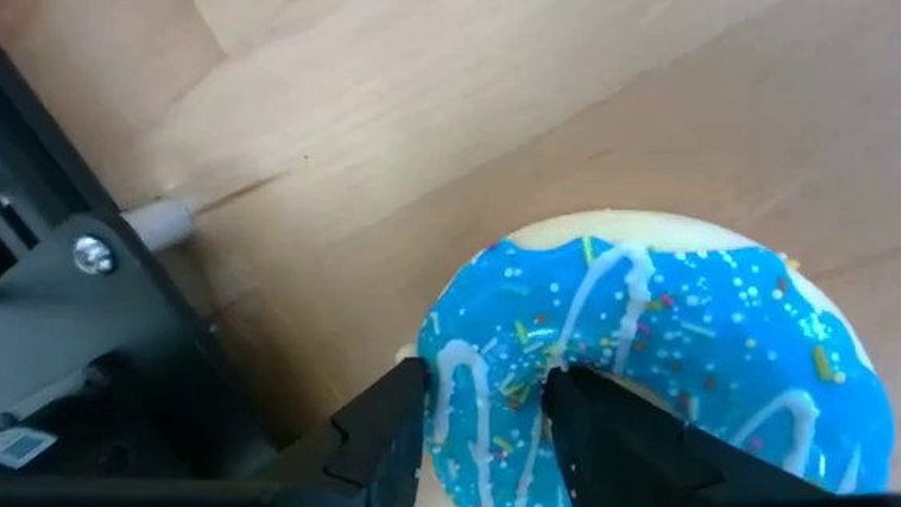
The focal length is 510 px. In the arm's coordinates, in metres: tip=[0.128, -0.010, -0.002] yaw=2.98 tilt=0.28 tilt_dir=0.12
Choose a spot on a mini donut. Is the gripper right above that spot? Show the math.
Mini donut: pixel (643, 294)
Spot straight below the gripper: (471, 379)
Offset right in the picture ≈ 0.027 m
Offset up in the picture ≈ 0.031 m
Picture right, in the arm's axes = (cos(yaw), sin(yaw)) = (cos(2.98), sin(2.98)) = (-0.987, 0.161)
Picture up, in the arm's axes = (-sin(yaw), cos(yaw)) = (-0.161, -0.987)
Move = offset right × picture right + offset up × picture up = 0.027 × (-0.987, 0.161) + 0.031 × (-0.161, -0.987) = (-0.032, -0.026) m
Goal = tip + move = (0.128, -0.010) + (-0.032, -0.026) = (0.096, -0.036) m
Length of the move = √((-0.032)² + (-0.026)²) = 0.041 m
Lined up (within 0.02 m)? 0.041 ≥ 0.02, so no
